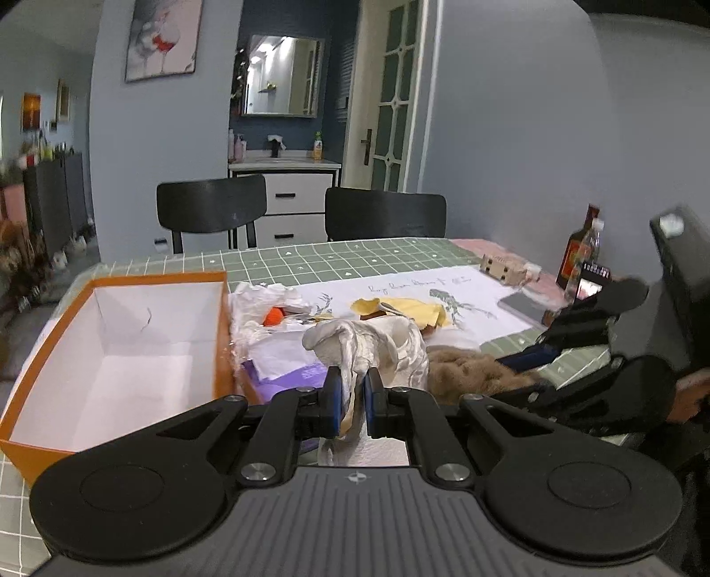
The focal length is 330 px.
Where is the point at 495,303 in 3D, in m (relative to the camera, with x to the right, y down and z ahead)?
(0.301, 0.016, 0.675)

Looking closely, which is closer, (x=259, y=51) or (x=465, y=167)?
(x=465, y=167)

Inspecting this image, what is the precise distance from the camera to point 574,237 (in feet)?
2.460

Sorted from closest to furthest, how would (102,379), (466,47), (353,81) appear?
1. (102,379)
2. (466,47)
3. (353,81)

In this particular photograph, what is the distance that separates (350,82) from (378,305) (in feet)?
6.663

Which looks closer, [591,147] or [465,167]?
[591,147]

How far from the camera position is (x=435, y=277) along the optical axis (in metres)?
0.764

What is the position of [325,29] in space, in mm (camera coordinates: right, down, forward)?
(-249, -2151, 2025)

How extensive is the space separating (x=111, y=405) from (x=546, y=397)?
18.07 inches

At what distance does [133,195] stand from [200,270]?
1523 millimetres

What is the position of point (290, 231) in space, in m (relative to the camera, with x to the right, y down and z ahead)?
(-0.472, -0.462, 2.303)

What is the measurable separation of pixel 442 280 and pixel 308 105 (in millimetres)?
2257

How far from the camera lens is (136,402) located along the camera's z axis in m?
0.332

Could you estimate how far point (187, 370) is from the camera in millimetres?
396

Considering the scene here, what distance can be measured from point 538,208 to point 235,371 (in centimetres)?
96.0

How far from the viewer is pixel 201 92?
152.2 cm

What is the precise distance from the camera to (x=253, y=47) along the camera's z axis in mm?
1892

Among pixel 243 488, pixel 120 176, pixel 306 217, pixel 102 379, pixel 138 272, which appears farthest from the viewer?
pixel 306 217

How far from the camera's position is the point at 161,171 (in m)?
1.658

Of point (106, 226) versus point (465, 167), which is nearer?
point (465, 167)

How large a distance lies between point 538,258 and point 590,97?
53.4 centimetres

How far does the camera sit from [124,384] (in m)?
0.352

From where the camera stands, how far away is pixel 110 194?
1.567 meters
